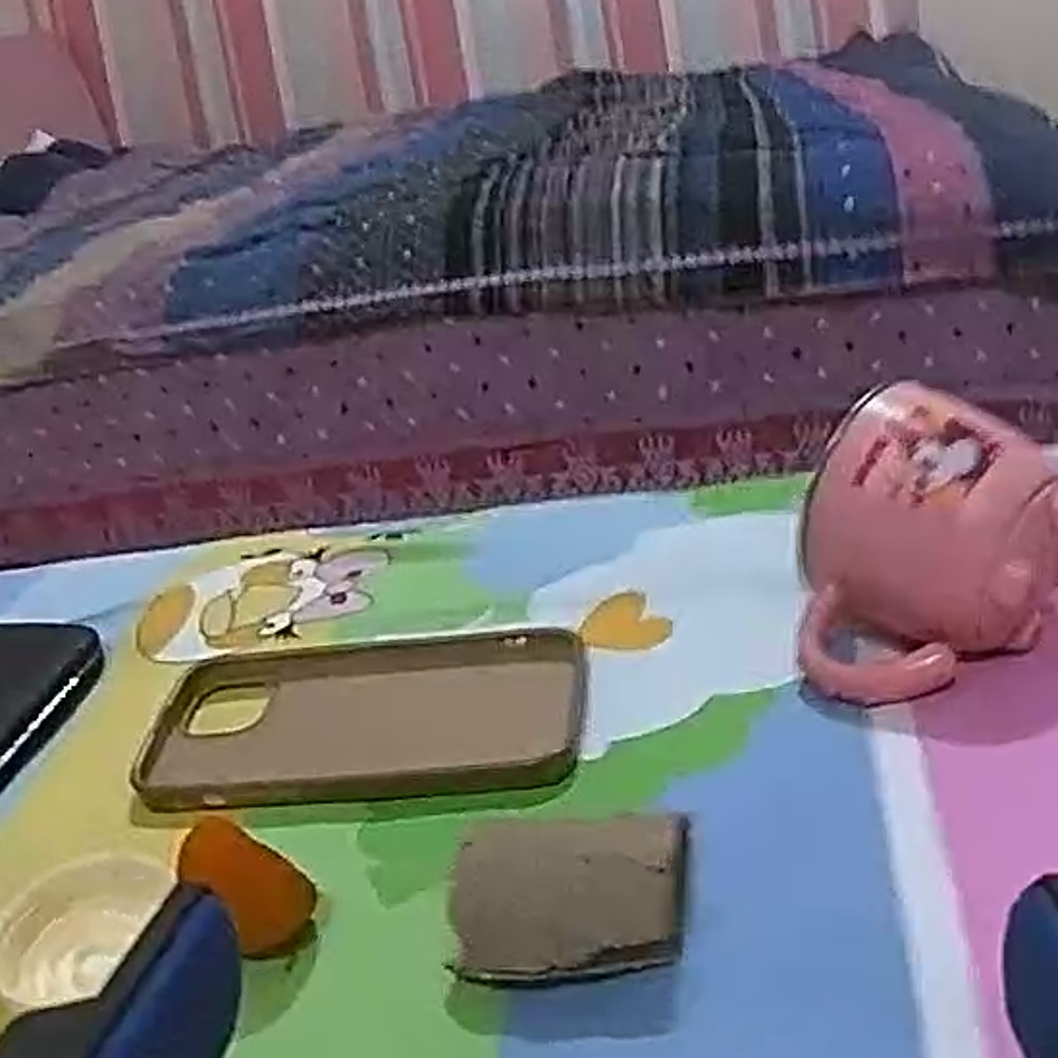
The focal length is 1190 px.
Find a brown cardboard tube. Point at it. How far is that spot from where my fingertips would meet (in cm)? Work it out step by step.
Where the fingertips would meet: pixel (626, 894), depth ≈ 12.9 cm
Brown cardboard tube: pixel (575, 902), depth ≈ 26.6 cm
Forward = object depth − fingertip depth = 26.6 − 12.9 = 13.7 cm
Right of the fingertips ≈ -1.1 cm
Down from the fingertips ≈ 4.1 cm
Total distance = √(forward² + right² + down²) = √(13.7² + (-1.1)² + 4.1²) = 14.3 cm
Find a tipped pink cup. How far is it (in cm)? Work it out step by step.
Location: (931, 546)
Edges: (854, 706), (998, 418)
Apparent span = √((998 − 854)² + (706 − 418)²) = 322 px
Physical span ≈ 9.9 cm
Distance from the camera = focal length × physical span ÷ apparent span = 1190 × 9.9 ÷ 322 = 36.6 cm
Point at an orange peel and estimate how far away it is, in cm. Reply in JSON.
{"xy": [257, 883], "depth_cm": 28.0}
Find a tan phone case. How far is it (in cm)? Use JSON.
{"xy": [363, 719], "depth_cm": 38.2}
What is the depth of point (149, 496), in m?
1.233
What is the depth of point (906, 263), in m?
1.022
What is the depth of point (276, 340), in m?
1.139
